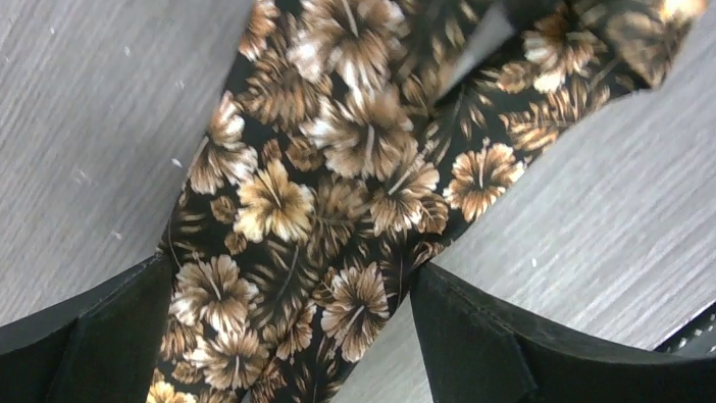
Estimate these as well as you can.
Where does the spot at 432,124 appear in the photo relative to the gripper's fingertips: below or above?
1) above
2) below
1) above
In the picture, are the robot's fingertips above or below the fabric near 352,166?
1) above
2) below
2) below
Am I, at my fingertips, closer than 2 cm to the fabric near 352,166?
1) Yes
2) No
2) No
